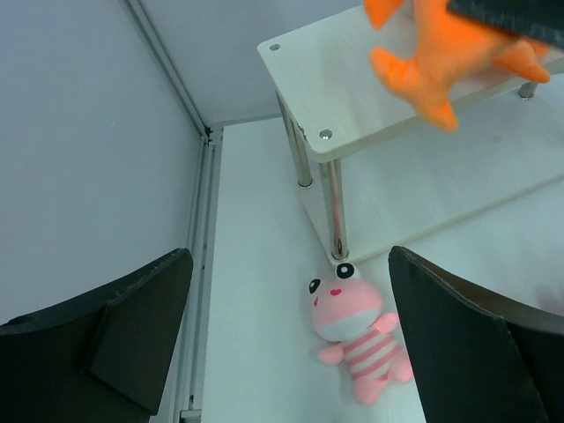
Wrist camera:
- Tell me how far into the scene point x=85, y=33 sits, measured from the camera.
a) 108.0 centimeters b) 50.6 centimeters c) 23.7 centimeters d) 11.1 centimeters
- b
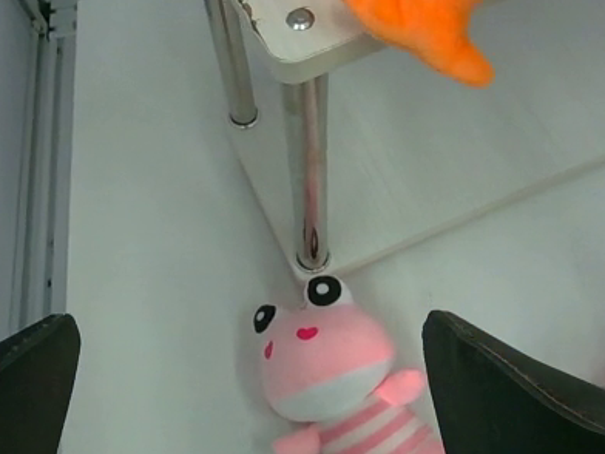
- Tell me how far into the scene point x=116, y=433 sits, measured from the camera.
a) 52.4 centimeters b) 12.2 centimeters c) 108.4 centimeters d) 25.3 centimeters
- a
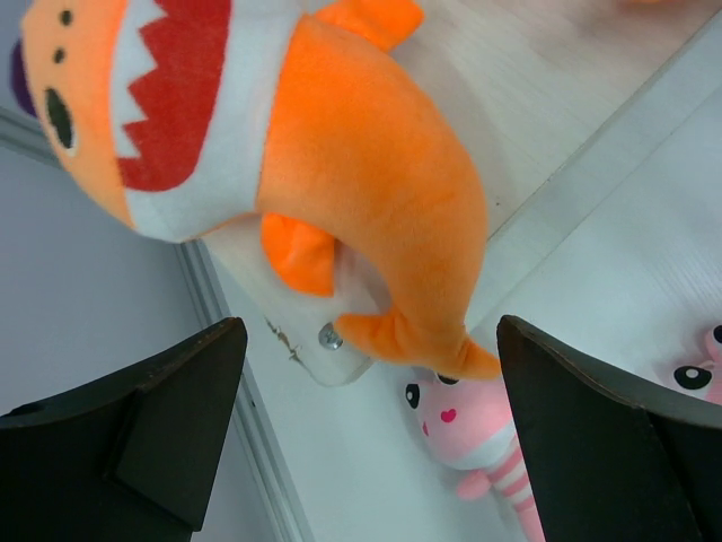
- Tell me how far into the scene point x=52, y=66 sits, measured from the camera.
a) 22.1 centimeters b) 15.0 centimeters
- b
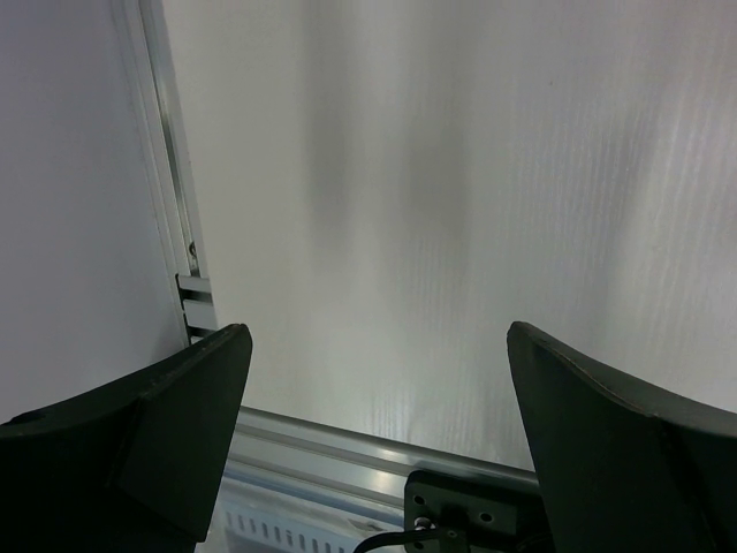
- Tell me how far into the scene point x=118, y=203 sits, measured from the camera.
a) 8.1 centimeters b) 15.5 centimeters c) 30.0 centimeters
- c
